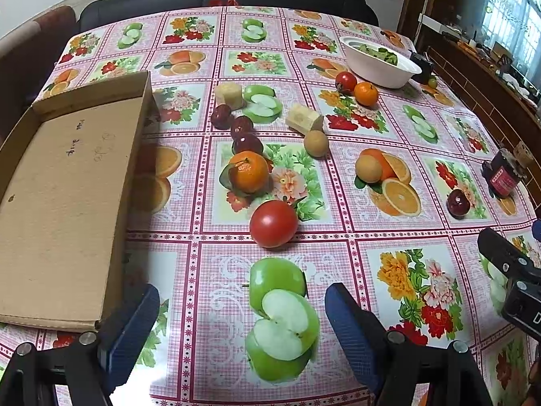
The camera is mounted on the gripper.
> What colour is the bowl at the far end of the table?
White
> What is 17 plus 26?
43
> Any idea how wide the item located at x=273, y=223 is in cm? Round it.
4 cm
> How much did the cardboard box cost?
I can't tell the box's price from a photo.
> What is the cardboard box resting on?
The table with the patterned tablecloth
